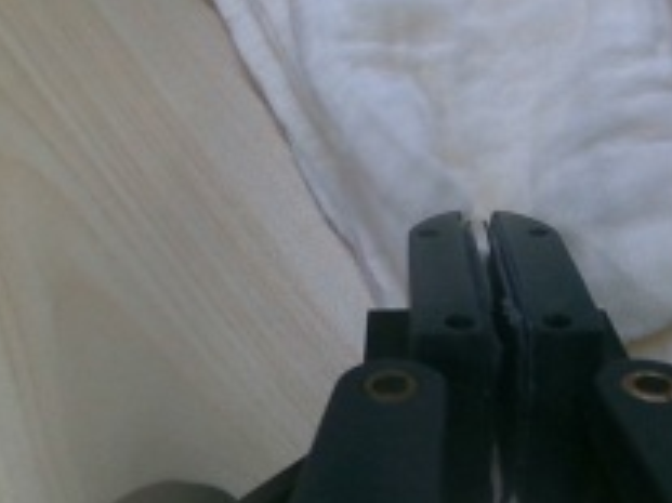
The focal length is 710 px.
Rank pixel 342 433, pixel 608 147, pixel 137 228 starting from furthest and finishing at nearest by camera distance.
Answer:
pixel 137 228, pixel 608 147, pixel 342 433

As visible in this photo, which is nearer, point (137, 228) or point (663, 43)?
point (663, 43)

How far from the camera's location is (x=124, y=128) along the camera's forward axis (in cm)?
15.7

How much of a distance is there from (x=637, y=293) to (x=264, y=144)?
0.08 m

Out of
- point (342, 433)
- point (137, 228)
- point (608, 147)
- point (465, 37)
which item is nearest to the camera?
point (342, 433)

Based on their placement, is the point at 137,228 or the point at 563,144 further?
the point at 137,228

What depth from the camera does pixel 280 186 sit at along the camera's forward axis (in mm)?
139

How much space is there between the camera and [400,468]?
5.8 centimetres

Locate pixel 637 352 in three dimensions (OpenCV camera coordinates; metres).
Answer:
(0.037, 0.012, 0.083)

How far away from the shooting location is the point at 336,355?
120 millimetres

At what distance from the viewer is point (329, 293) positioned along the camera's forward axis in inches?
4.92

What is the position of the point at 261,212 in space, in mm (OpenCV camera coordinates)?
(-14, -8, 137)

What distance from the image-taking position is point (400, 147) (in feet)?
0.36

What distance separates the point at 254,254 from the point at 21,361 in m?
0.05

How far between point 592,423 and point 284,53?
10.0 cm

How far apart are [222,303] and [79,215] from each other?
40 mm

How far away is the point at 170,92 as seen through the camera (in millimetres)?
158

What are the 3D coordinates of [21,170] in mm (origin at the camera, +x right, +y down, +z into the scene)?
(-67, -18, 160)

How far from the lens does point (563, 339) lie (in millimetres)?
70

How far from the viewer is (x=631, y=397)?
0.209 ft

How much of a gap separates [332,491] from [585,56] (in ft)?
0.25

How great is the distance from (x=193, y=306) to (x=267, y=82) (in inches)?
1.92

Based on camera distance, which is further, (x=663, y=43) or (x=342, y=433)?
(x=663, y=43)
